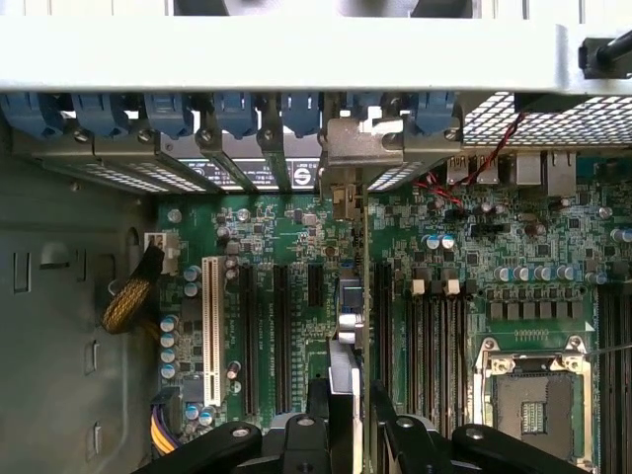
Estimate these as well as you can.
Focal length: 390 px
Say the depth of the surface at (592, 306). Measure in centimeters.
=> Looks like 24.4 centimeters.
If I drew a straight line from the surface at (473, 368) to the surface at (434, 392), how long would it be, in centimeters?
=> Around 2.8 centimeters.
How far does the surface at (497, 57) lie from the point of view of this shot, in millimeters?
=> The camera is 88 millimeters from the surface at (497, 57).
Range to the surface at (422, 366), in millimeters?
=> Somewhere near 240 millimeters.
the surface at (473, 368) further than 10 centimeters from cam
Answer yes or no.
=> Yes
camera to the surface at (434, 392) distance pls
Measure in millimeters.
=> 239 millimeters, roughly.
